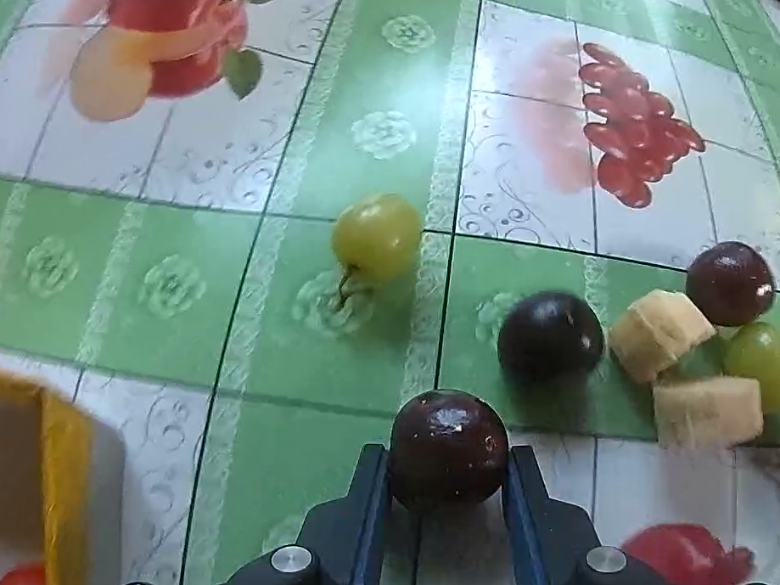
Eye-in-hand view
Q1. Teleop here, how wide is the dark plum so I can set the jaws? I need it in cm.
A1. About 2.7 cm.

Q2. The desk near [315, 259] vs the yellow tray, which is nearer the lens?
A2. The yellow tray.

